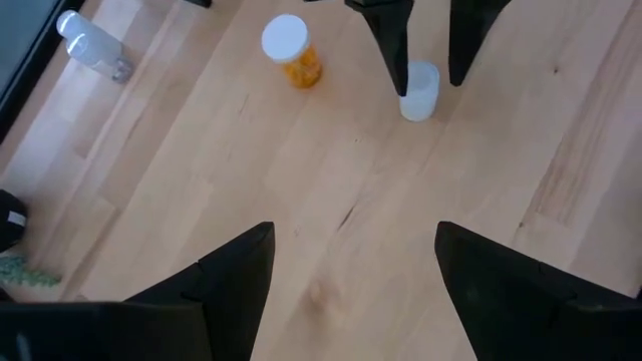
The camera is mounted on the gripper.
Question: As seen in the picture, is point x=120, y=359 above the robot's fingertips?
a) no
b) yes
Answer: a

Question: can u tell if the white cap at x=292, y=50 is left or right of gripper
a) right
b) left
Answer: b

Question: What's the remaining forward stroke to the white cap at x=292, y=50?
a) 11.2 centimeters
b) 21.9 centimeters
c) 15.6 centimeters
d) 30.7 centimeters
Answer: b

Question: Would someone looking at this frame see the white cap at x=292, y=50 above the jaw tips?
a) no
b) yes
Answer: b

